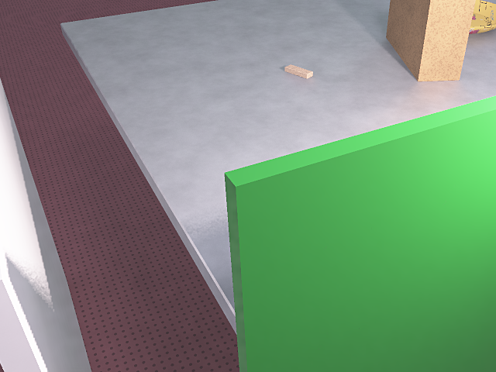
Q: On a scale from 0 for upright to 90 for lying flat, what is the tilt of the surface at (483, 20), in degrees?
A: 90 deg
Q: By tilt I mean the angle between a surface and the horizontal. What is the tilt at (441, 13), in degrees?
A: 90 deg
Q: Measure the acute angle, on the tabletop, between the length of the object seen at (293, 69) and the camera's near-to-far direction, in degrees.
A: 44 deg
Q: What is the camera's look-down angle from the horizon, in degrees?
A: 35 deg
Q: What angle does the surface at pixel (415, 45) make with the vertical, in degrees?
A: 0 deg
